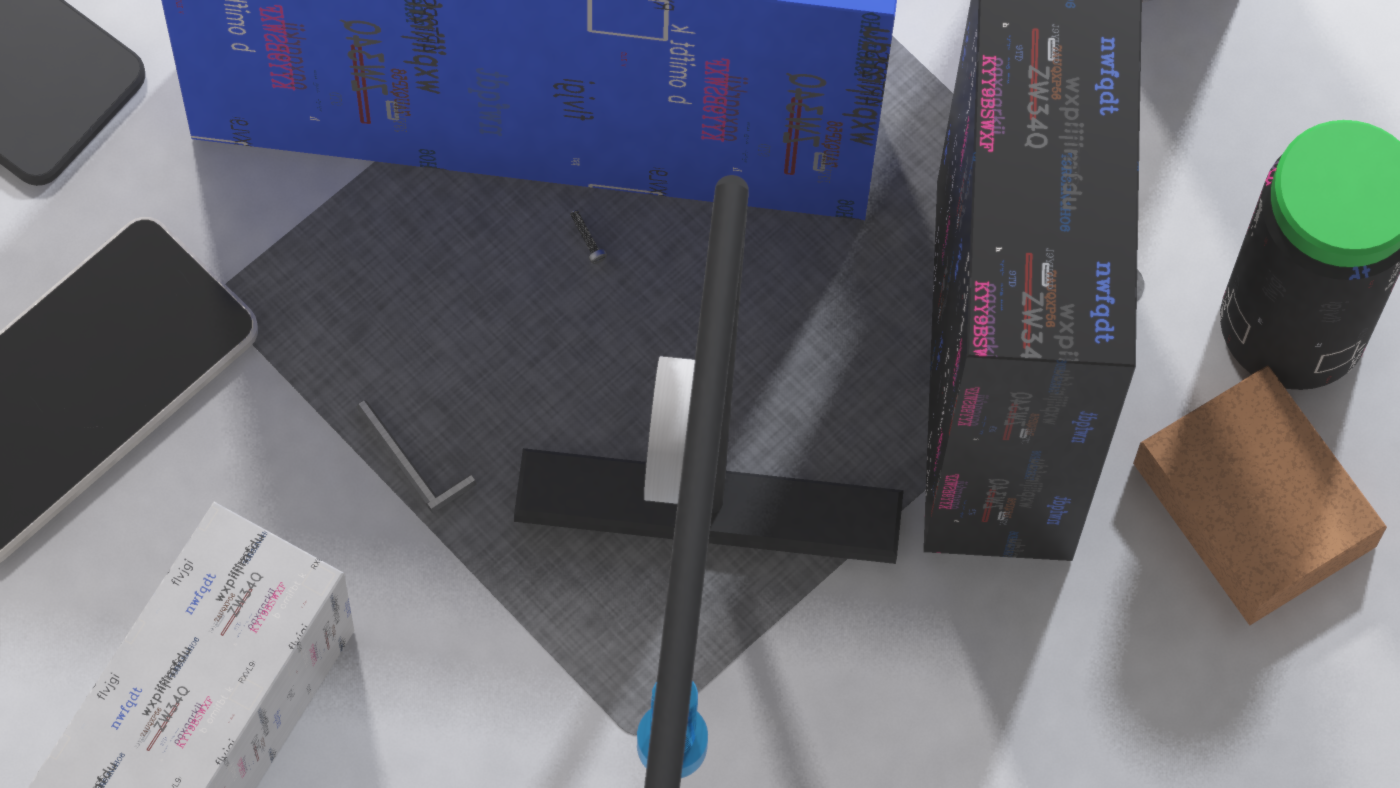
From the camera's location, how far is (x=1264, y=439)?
1.698 meters

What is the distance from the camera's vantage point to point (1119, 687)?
1.684 metres

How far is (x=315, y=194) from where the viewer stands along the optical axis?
175.8cm

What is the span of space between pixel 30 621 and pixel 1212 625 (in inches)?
19.27

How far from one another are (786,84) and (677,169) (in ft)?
0.338

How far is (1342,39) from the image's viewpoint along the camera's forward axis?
1.797 metres

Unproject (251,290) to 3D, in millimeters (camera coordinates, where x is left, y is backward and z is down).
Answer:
(191, -1740, -44)

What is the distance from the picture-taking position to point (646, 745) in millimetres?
1416

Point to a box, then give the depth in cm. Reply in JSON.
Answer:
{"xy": [1033, 274], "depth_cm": 151.4}

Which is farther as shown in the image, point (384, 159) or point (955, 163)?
point (384, 159)

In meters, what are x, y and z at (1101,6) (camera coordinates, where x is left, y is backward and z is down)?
(-0.153, -1.556, -0.148)

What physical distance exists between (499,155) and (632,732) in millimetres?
257

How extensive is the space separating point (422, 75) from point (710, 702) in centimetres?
28.4

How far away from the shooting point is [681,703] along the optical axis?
4.377 ft

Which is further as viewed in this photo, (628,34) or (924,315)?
(924,315)

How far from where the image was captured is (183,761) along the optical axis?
158.6cm

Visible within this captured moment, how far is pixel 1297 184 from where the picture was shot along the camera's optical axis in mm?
1612
